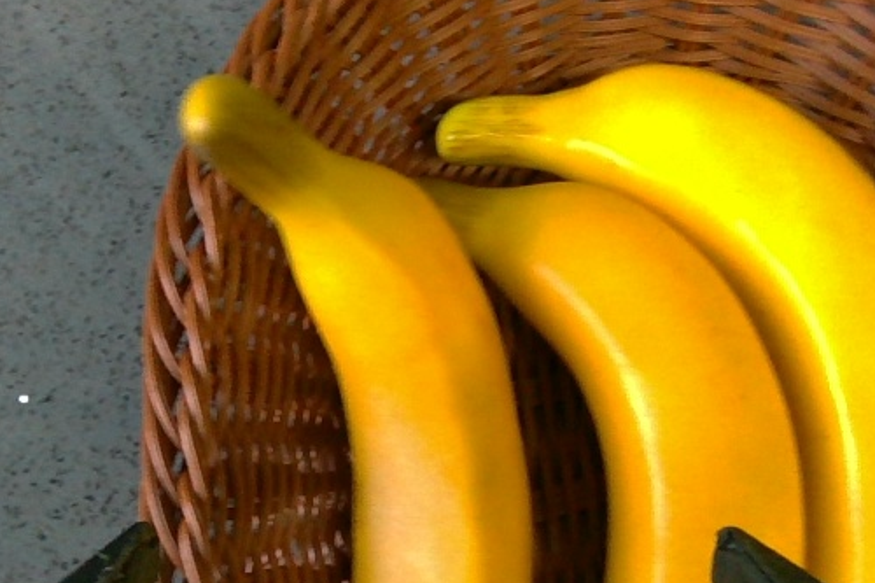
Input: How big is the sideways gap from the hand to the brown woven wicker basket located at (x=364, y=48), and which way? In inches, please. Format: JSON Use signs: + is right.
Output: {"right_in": -0.5}
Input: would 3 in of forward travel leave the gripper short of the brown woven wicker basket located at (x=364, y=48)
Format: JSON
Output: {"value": true}
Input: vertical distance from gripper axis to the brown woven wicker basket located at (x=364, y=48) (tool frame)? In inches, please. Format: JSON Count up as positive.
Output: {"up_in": 2.2}
